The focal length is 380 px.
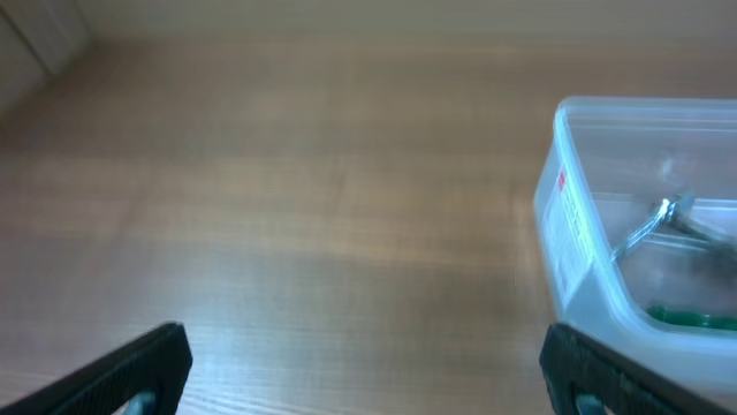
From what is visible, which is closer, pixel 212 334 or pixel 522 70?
pixel 212 334

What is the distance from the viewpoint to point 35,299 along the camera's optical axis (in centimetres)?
31.3

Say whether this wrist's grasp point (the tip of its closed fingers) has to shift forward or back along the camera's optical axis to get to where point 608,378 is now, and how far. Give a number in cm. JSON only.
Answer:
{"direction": "back", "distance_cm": 2.5}

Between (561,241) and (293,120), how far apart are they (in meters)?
0.32

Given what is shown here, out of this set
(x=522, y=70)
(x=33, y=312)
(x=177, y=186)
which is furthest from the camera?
(x=522, y=70)

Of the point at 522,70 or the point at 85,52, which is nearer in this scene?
the point at 522,70

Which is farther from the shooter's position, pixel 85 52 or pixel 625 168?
pixel 85 52

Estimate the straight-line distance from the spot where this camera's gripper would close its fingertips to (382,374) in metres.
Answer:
0.19

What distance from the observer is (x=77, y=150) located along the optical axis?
17.15 inches

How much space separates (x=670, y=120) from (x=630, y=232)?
98mm

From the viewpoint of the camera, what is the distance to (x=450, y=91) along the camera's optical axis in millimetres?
470

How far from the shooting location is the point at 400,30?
1.816 feet

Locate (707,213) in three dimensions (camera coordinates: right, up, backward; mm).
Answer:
(306, -4, -334)

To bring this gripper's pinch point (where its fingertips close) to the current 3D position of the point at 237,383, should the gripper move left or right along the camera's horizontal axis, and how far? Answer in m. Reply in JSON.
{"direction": "left", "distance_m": 0.092}

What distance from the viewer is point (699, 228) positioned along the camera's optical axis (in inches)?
12.56

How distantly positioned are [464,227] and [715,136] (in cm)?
20.5

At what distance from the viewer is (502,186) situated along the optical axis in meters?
0.37

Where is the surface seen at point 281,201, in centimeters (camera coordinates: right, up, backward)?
(-8.7, 0.8, -36.9)

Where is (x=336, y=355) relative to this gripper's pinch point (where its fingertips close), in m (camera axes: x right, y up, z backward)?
(-0.023, -0.073, -0.177)

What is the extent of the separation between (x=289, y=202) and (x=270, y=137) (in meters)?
0.11

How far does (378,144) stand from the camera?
414 mm

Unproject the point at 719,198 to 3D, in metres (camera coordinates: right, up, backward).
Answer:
(0.322, 0.009, -0.340)

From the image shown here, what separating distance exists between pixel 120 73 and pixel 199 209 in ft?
1.08

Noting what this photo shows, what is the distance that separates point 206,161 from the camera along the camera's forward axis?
411mm

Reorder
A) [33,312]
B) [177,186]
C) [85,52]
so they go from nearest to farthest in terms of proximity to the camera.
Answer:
[33,312], [177,186], [85,52]

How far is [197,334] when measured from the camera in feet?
0.94

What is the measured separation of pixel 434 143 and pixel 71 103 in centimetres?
48.7
